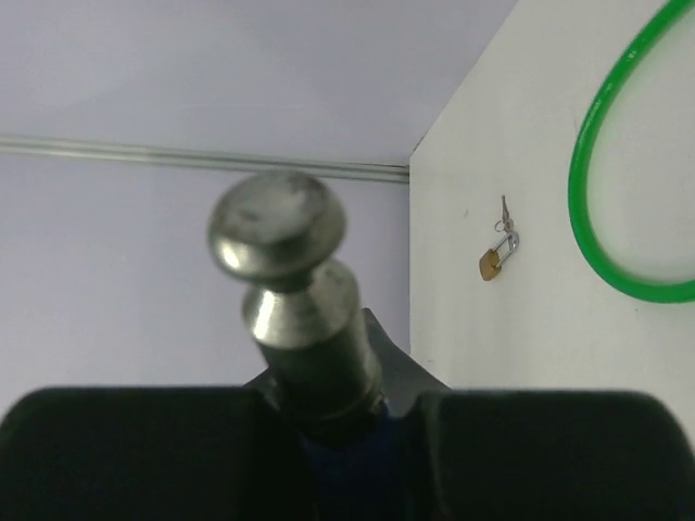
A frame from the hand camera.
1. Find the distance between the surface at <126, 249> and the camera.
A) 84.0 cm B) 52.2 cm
A) 84.0 cm
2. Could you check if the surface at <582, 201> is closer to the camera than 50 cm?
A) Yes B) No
A) Yes
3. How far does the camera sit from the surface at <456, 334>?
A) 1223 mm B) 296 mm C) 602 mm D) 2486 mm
C) 602 mm
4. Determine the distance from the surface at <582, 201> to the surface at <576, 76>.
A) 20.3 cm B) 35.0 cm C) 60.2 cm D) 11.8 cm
D) 11.8 cm
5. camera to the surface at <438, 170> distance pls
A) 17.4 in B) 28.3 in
B) 28.3 in
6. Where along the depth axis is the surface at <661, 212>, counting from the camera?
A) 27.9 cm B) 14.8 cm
A) 27.9 cm
